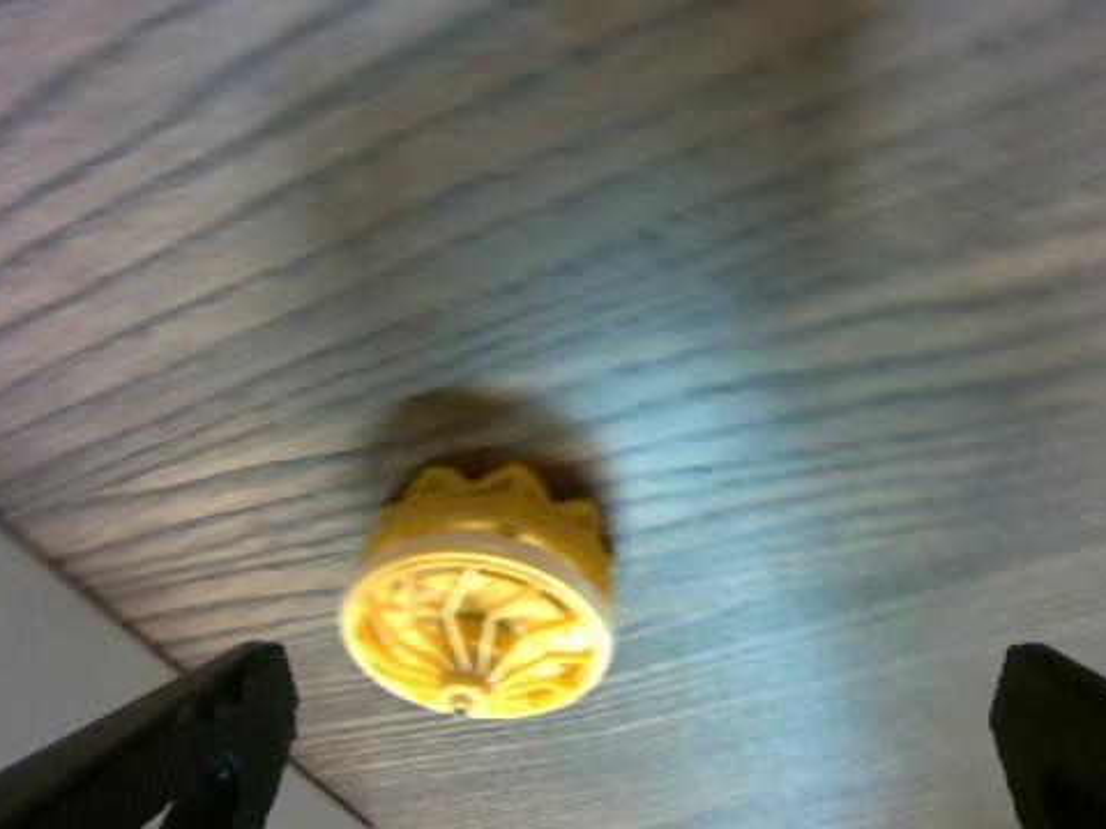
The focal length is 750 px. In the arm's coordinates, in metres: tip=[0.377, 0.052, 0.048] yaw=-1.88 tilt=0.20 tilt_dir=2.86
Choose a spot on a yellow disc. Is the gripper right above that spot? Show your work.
Yellow disc: pixel (478, 609)
Spot straight below the gripper: (631, 425)
Offset right in the image: about -0.027 m
Offset up in the image: about -0.022 m
Image right, in the arm's axes = (cos(yaw), sin(yaw)) = (cos(-1.88), sin(-1.88)) = (-0.304, -0.953)
Image up, in the arm's axes = (-sin(yaw), cos(yaw)) = (0.953, -0.304)
Move = offset right * image right + offset up * image up = -0.027 * (-0.304, -0.953) + (-0.022) * (0.953, -0.304) = (-0.013, 0.032) m
Target = tip + move = (0.377, 0.052) + (-0.013, 0.032) = (0.364, 0.084) m
Length of the move = sqrt((-0.013)^2 + 0.032^2) = 0.035 m
Lined up (within 0.02 m)? 0.035 >= 0.02, so no
